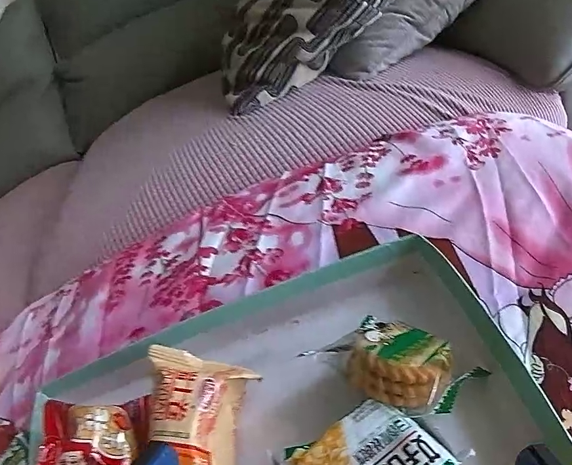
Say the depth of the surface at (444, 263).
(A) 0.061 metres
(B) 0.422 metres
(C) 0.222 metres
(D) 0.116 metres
(C) 0.222 metres
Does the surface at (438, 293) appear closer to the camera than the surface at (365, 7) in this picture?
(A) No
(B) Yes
(B) Yes
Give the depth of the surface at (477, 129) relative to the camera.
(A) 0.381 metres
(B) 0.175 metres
(A) 0.381 metres
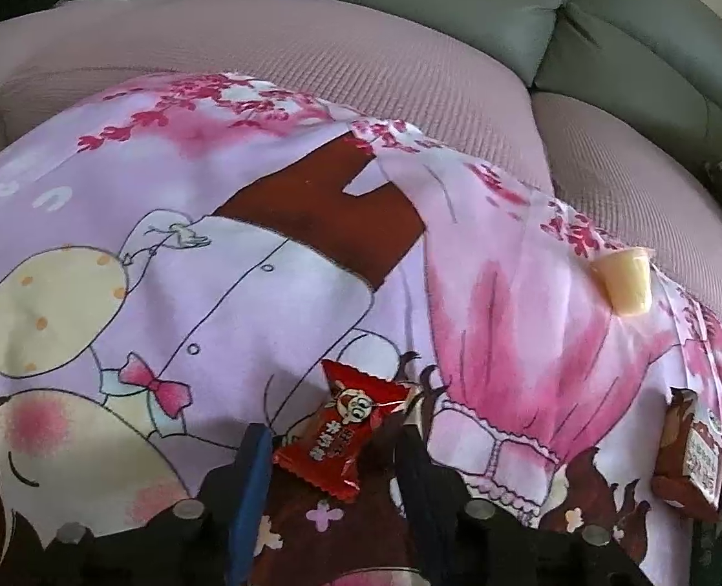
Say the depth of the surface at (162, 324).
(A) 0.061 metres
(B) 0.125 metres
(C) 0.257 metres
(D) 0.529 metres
(B) 0.125 metres
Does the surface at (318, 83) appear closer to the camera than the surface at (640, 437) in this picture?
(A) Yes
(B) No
(B) No
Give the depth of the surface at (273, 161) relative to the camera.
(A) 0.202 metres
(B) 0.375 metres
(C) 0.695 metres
(A) 0.202 metres
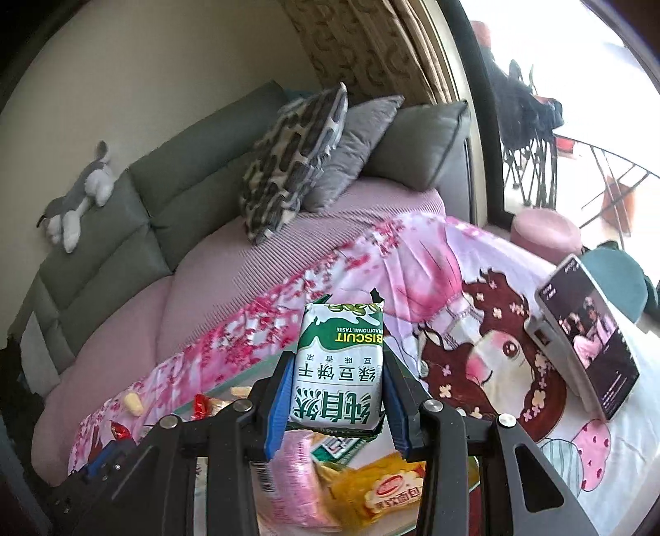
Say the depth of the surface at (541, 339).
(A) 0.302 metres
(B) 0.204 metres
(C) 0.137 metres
(B) 0.204 metres
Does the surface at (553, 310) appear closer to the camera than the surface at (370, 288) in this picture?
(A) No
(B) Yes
(B) Yes
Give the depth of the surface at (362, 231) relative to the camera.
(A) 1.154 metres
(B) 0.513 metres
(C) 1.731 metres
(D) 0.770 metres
(B) 0.513 metres
